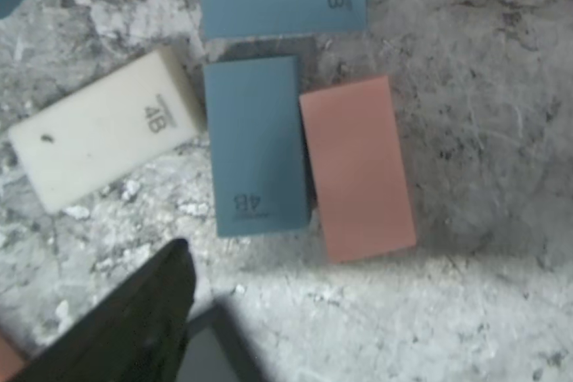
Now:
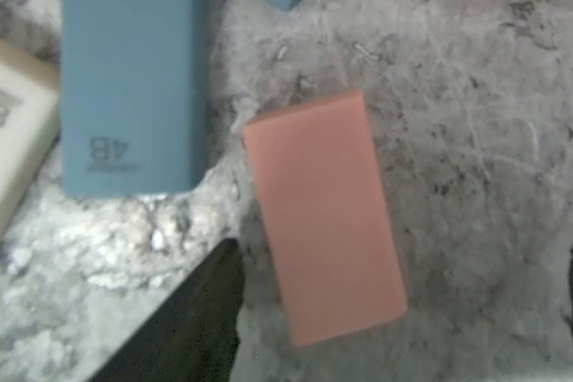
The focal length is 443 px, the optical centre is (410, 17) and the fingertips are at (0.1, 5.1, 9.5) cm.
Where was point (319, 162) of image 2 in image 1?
[354, 126]
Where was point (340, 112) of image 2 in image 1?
[370, 90]
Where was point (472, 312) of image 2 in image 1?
[467, 254]
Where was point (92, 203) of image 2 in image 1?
[186, 151]
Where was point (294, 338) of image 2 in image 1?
[330, 258]
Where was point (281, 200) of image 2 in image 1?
[325, 153]
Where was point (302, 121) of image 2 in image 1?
[341, 96]
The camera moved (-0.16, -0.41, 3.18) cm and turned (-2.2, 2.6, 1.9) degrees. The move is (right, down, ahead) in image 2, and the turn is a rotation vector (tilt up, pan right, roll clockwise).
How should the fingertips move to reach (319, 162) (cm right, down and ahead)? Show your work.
In image 1: (354, 126)
Lens distortion: small
With the camera's turn undone = (354, 126) rotated by (2.2, -2.6, -1.9) degrees = (337, 111)
Disparity in y = 111 - 162 = -51 px
Pixels from centre = 111 - 17 = 94 px
Depth = (focal length × move down - pixels from centre × move ahead) / disparity = (443 × (-0.41) - 94 × 3.18) / (-51) = (-181.63 - 298.92) / (-51) = -480.55 / (-51) = 9.4 cm
Right of the camera ≈ -1.9 cm
Down from the camera ≈ 2.9 cm
Offset = (right, down, depth) - fingertips = (-1.9, 2.9, 9.4) - (0.1, 5.1, 9.5) = (-2.0, -2.2, -0.1) cm
Between the fingers? no
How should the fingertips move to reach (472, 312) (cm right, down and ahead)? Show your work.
In image 1: (467, 254)
Lens distortion: small
With the camera's turn undone = (467, 254) rotated by (2.2, -2.6, -1.9) degrees = (453, 230)
Disparity in y = 230 - 312 = -82 px
Pixels from centre = 230 - 17 = 213 px
Depth = (focal length × move down - pixels from centre × move ahead) / disparity = (443 × (-0.41) - 213 × 3.18) / (-82) = (-181.63 - 677.34) / (-82) = -858.97 / (-82) = 10.5 cm
Right of the camera ≈ 1.5 cm
Down from the camera ≈ 6.5 cm
Offset = (right, down, depth) - fingertips = (1.5, 6.5, 10.5) - (0.1, 5.1, 9.5) = (1.4, 1.4, 1.0) cm
Between the fingers? maybe
